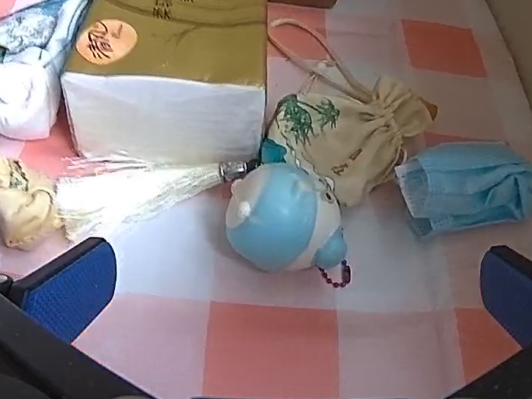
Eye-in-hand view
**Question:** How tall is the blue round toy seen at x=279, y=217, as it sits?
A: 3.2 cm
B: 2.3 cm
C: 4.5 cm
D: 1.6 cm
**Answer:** C: 4.5 cm

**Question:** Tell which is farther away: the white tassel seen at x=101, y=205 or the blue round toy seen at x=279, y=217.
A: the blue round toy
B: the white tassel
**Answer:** B: the white tassel

